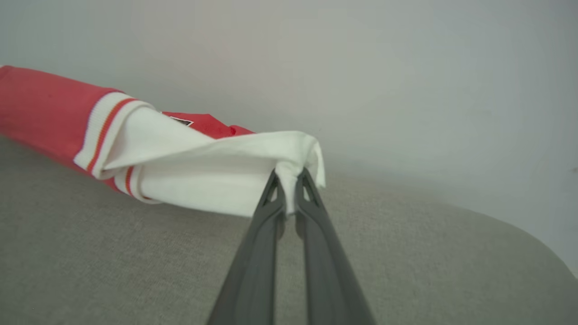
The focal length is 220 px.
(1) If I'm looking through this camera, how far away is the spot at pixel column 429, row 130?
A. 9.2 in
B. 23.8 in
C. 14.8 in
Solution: C. 14.8 in
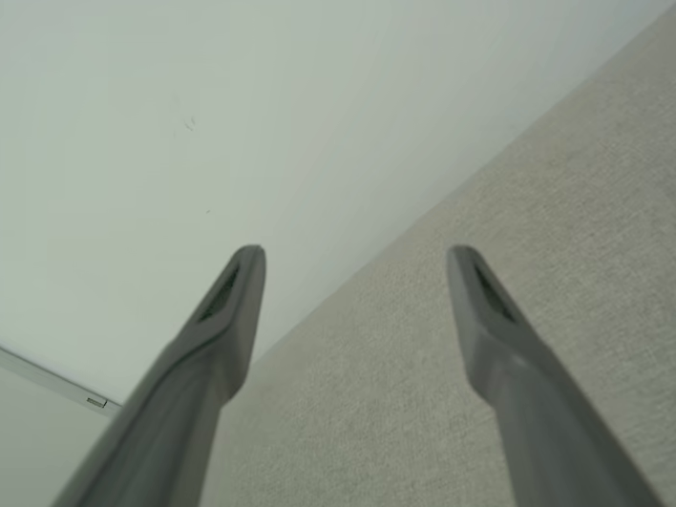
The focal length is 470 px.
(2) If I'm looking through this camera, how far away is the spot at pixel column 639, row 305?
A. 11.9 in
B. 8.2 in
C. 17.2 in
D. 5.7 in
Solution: B. 8.2 in
